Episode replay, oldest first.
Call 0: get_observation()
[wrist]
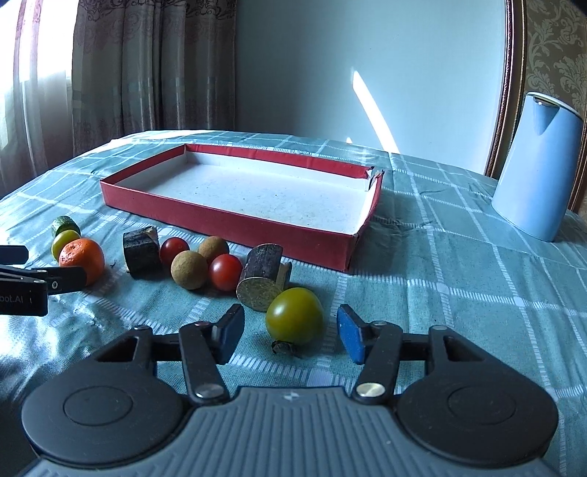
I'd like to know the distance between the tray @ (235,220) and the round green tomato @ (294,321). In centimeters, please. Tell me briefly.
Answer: Around 11.2 cm, point to point.
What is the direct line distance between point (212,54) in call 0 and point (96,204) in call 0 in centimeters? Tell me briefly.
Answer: Roughly 114.4 cm.
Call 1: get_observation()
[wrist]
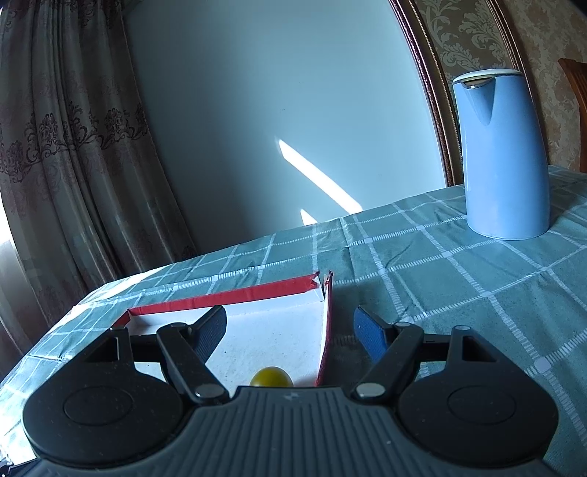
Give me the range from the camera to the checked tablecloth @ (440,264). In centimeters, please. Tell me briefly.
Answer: 30.1 cm.
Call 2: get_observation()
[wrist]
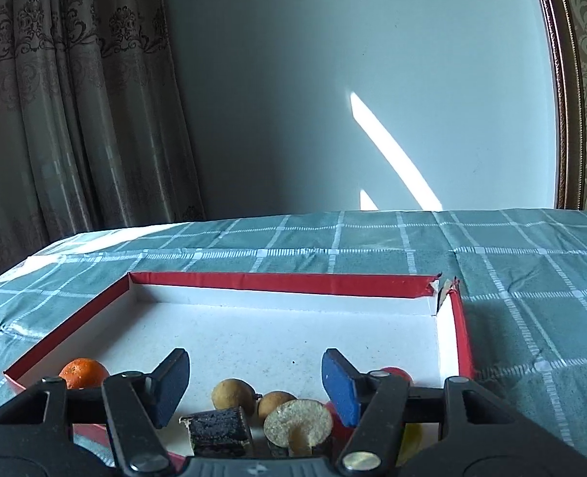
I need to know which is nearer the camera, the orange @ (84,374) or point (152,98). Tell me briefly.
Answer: It looks like the orange @ (84,374) is nearer.
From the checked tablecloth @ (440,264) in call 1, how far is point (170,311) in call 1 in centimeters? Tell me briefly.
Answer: 37.0 cm or so.
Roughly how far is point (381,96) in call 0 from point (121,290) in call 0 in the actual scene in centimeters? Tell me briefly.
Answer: My estimate is 109.8 cm.
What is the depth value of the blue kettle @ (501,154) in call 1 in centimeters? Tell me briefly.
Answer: 25.9 cm from the camera.
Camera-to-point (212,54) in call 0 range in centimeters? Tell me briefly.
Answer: I'd estimate 105.4 cm.
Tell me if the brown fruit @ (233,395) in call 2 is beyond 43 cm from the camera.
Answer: no
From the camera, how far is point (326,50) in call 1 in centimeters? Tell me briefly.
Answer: Roughly 82.3 cm.
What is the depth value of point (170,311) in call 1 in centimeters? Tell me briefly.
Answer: Approximately 36.2 cm.
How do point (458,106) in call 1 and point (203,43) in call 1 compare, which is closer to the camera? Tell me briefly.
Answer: Closer: point (458,106) in call 1
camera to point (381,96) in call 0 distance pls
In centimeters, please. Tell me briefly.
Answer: 93.9 cm from the camera.
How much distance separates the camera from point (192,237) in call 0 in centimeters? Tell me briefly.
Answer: Looks like 25.5 cm.
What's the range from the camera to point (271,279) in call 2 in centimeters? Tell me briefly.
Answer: The camera is 32.2 cm from point (271,279) in call 2.
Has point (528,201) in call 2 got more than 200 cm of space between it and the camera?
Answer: no
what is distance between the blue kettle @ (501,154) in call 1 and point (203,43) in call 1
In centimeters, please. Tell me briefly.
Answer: 123.9 cm
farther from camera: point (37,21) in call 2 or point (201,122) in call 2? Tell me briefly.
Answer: Point (201,122) in call 2 is further.
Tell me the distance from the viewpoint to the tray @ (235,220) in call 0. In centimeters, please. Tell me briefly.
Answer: Its depth is about 22.7 cm.
